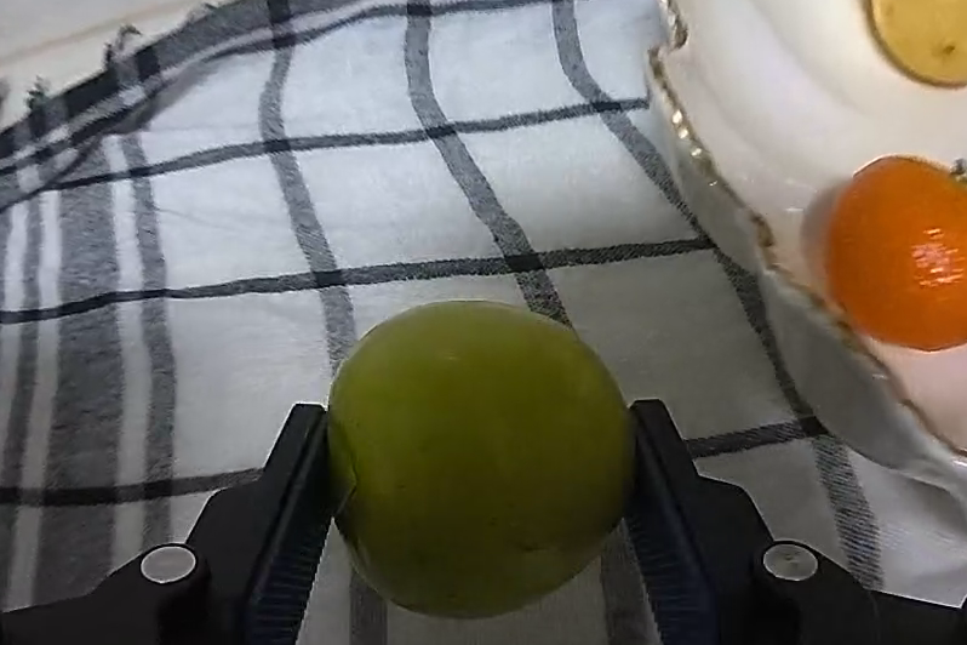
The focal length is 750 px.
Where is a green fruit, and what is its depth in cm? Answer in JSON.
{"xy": [481, 449], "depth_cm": 8.9}
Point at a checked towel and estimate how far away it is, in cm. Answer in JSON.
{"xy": [44, 344], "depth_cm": 20.1}
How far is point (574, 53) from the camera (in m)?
0.257
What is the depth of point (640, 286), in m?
0.194
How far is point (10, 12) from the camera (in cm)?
29.8
